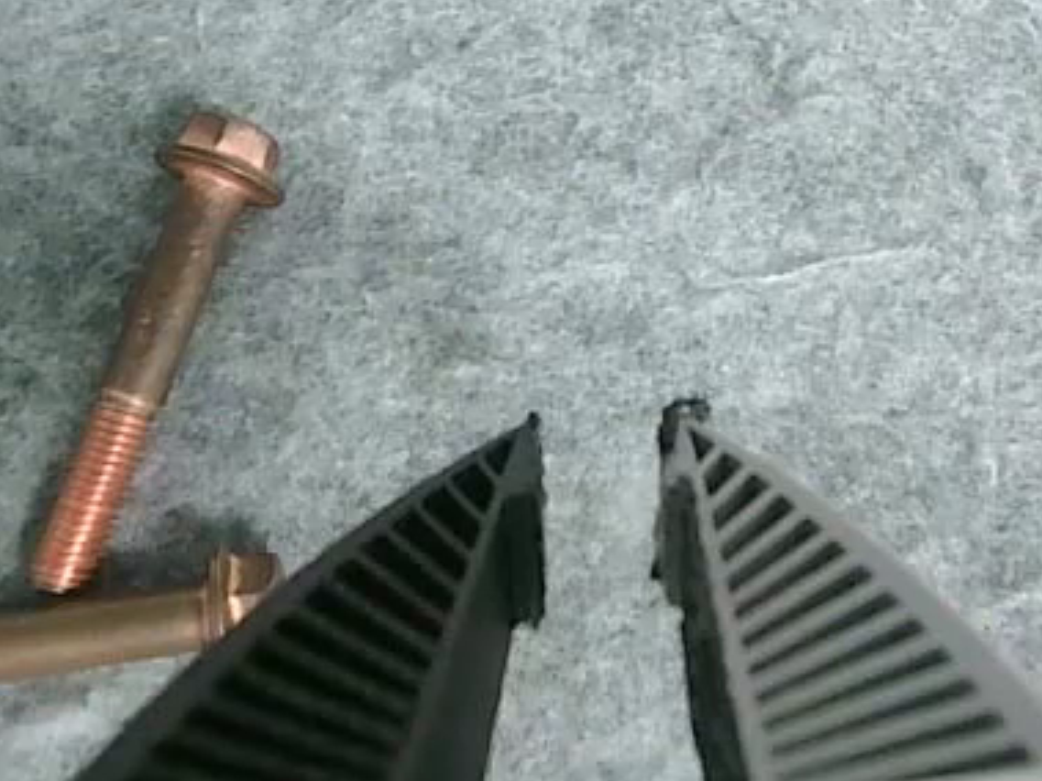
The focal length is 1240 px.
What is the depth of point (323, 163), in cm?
21.0
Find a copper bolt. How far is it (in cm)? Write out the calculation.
Pixel: (226, 160)
Opposite edges: (47, 520), (246, 124)
Size in the image = √((246 - 47)² + (520 - 124)²) = 443 px
True size ≈ 6.5 cm
Depth = focal length × true size / size in the image = 1240 × 6.5 / 443 = 18.2 cm
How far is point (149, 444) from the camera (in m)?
0.191
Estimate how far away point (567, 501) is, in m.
0.204
